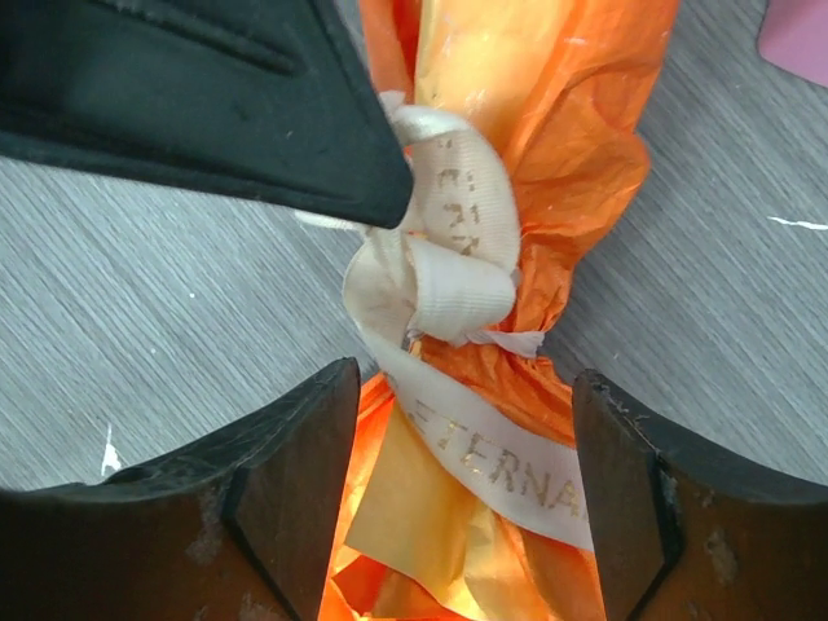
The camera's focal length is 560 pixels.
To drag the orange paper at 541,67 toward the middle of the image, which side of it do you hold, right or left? Left
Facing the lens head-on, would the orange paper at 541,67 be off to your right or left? Left
